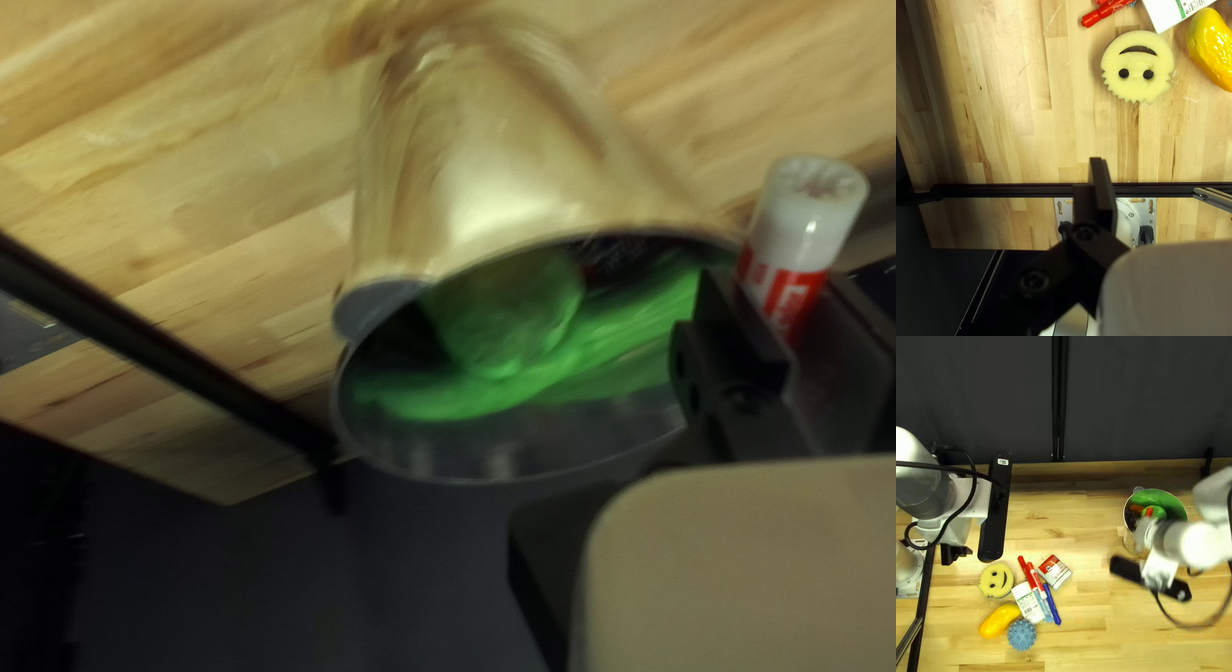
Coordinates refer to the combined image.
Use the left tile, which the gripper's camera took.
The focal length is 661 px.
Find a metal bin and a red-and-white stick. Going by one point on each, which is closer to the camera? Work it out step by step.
Metal bin: pixel (485, 150), depth: about 22.2 cm
Red-and-white stick: pixel (815, 208), depth: about 12.1 cm
Comparison: 12.1 < 22.2
Closer to the camera: red-and-white stick
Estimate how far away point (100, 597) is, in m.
0.67
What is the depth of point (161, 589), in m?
0.65
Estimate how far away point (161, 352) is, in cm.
44.2
